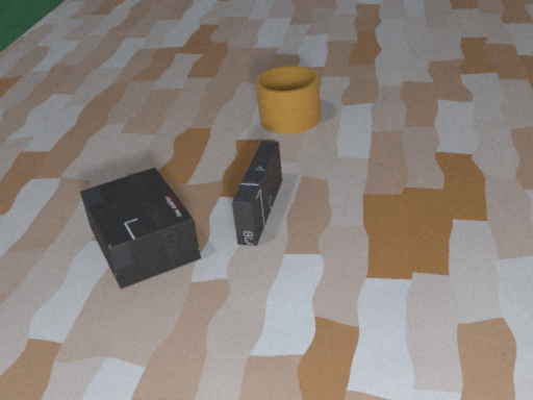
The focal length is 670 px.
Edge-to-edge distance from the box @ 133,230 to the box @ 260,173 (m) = 0.03
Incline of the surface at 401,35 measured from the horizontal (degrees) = 0
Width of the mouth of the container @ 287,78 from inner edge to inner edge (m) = 0.06
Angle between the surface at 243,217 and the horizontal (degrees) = 90
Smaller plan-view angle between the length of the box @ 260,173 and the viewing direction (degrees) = 17
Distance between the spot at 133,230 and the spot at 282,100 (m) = 0.23
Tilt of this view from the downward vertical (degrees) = 56
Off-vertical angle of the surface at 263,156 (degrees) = 89
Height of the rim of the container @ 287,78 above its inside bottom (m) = 0.04
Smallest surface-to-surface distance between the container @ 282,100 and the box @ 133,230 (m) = 0.15
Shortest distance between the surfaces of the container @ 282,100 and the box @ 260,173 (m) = 0.09
